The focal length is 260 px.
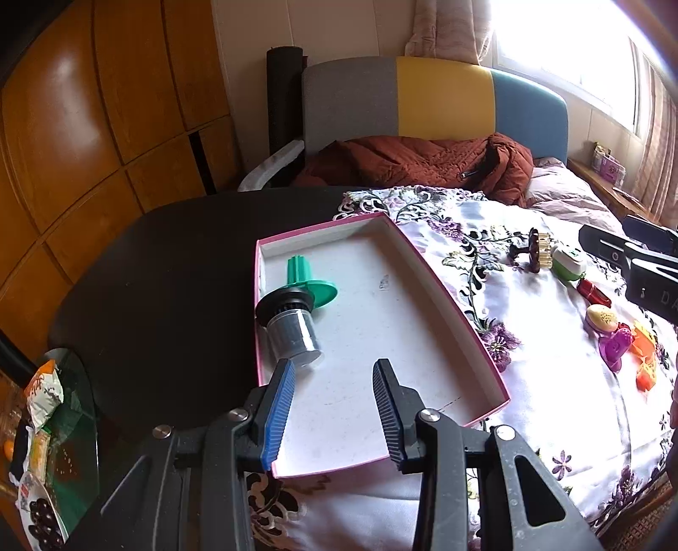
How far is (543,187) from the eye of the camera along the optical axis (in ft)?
1.743

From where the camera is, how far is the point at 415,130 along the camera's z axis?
778mm

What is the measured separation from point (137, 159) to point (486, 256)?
1.068 m

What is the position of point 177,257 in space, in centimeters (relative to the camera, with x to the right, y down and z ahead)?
(-28.4, -7.1, 41.1)

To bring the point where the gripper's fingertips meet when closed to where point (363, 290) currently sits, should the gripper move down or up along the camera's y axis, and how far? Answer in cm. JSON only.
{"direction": "up", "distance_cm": 4.2}

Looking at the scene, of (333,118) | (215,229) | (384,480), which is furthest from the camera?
(333,118)

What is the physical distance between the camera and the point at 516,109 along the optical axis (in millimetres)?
598

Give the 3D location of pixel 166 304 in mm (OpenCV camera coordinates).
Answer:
(-246, 11, 329)

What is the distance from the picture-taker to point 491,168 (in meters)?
0.571

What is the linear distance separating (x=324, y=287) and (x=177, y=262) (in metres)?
0.303

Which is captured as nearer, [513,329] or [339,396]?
[339,396]

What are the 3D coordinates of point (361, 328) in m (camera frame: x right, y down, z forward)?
(0.029, 0.032, 0.261)

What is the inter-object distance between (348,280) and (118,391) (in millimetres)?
336

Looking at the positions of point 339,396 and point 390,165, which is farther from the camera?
point 390,165

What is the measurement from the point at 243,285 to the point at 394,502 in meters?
0.301

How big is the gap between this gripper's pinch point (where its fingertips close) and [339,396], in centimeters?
9.8

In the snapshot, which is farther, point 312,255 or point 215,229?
point 215,229

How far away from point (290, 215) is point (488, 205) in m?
0.379

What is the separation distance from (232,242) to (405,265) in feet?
0.925

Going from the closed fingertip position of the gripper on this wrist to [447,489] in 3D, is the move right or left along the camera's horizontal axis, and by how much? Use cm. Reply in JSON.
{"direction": "right", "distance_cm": 2.8}

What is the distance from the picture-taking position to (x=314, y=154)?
94.1cm

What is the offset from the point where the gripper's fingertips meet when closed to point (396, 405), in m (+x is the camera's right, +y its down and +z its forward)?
(0.022, 0.003, -0.047)

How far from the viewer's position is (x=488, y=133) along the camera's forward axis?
695 mm

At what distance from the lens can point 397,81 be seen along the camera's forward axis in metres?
0.691

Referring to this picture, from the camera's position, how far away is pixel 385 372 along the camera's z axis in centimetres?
10.4

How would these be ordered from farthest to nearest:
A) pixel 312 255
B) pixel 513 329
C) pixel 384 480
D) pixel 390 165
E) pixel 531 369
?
pixel 390 165
pixel 312 255
pixel 513 329
pixel 531 369
pixel 384 480

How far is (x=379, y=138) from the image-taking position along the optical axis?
754 millimetres
